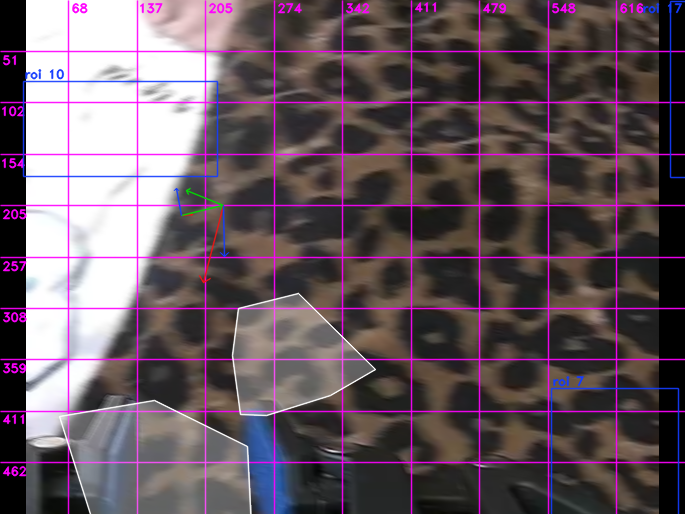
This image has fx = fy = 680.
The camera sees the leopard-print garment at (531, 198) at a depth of 24.8 cm.
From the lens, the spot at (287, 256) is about 24.8 cm away.
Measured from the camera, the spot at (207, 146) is 28.0 cm away.
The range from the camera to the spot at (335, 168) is 25.9 cm.
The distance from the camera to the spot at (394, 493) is 8.2 cm.
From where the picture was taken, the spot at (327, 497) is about 8.8 cm away.
